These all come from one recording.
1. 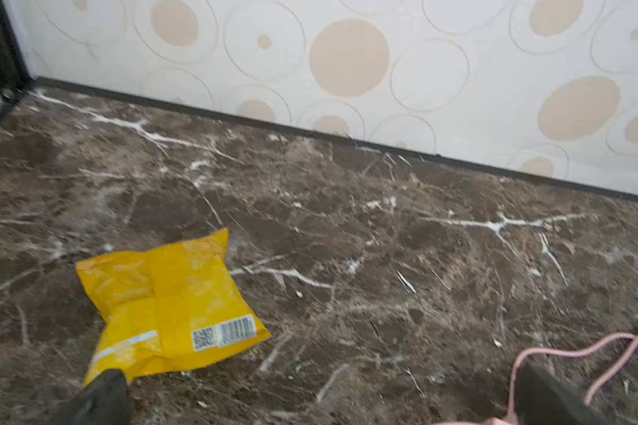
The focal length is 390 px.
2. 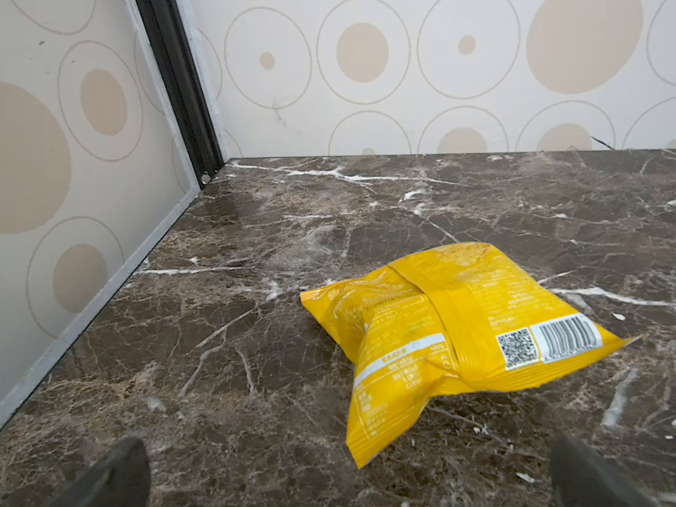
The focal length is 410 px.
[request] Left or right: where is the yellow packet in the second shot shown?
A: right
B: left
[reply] A
